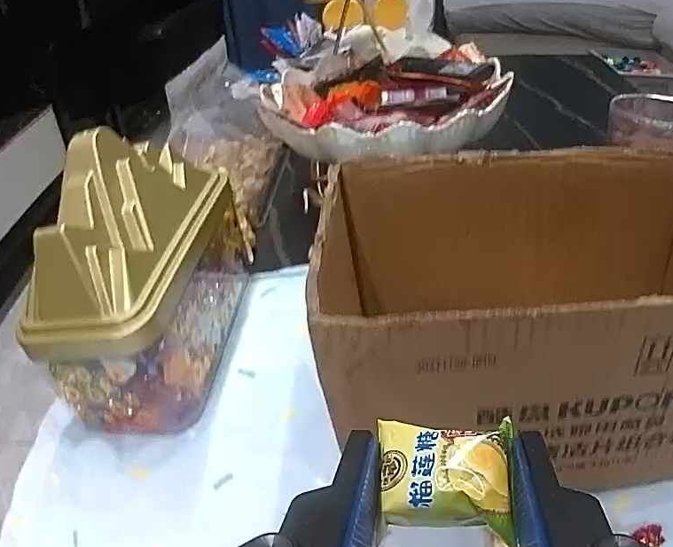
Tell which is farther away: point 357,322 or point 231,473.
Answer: point 231,473
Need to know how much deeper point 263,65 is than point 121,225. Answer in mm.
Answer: 2252 mm
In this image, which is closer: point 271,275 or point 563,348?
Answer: point 563,348
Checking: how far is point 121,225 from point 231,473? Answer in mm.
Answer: 180 mm
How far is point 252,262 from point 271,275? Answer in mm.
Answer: 40 mm
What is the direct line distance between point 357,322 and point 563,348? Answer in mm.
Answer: 84 mm
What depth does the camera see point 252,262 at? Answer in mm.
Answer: 538 mm
